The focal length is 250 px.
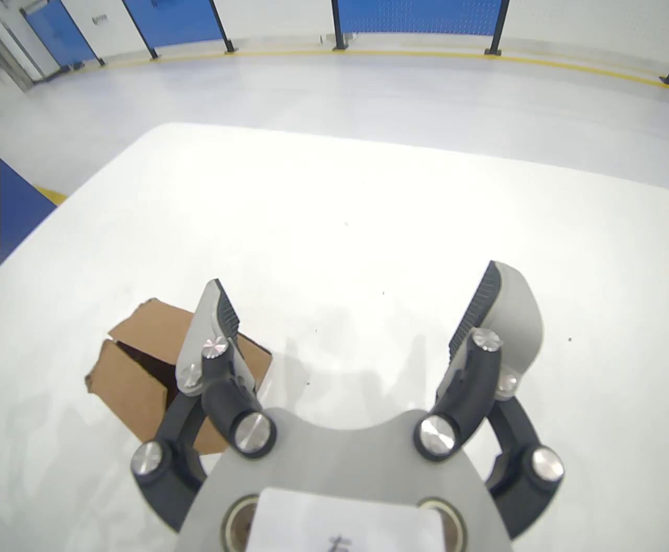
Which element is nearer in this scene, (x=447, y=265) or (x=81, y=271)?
(x=447, y=265)

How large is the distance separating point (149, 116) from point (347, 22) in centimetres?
215.6

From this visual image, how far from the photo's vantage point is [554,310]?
235mm

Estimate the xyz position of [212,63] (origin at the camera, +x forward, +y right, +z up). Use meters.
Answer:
(2.833, -1.540, 2.354)

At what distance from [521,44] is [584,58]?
53.7cm

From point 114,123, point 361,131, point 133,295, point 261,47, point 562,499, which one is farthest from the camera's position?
point 261,47

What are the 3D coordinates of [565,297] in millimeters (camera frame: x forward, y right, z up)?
(241, 222, -36)

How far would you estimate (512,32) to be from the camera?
2042mm

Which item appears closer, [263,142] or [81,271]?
[81,271]

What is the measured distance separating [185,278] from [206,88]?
3.01m

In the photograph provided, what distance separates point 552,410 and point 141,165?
2.210 feet

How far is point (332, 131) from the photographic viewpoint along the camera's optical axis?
1714 mm

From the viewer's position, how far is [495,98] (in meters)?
1.75

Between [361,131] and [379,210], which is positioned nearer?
[379,210]

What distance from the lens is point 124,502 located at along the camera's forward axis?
0.575 ft

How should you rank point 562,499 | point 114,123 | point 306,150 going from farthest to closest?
point 114,123 → point 306,150 → point 562,499

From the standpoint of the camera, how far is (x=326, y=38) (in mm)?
2608

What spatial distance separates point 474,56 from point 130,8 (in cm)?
426.9

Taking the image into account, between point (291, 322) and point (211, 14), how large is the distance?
4.14m

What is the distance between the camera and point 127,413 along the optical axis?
0.396ft

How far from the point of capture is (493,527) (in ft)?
0.17

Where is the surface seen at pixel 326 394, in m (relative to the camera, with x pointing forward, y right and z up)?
(0.211, -0.012, -0.115)

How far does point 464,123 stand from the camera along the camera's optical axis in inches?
63.44
